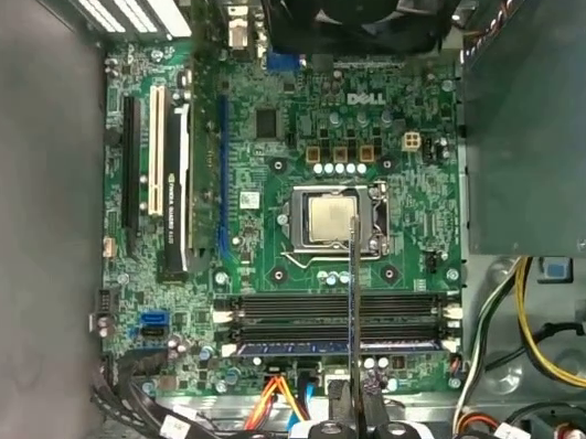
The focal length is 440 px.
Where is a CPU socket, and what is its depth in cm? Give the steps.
Location: (320, 211)
Edge pixels: (287, 223), (387, 219)
Size in the image = sqrt((387 - 287)^2 + (223 - 219)^2) = 100 px
True size: about 6.8 cm
Distance from the camera = focal length * true size / size in the image = 440 * 6.8 / 100 = 29.9 cm
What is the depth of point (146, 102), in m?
0.30
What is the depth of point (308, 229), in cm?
29.6
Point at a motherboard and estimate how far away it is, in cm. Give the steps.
Location: (246, 156)
Edge pixels: (104, 217), (458, 217)
Size in the image = 458 - 104 = 354 px
True size: about 24.3 cm
Distance from the camera = focal length * true size / size in the image = 440 * 24.3 / 354 = 30.2 cm
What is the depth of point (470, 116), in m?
0.30
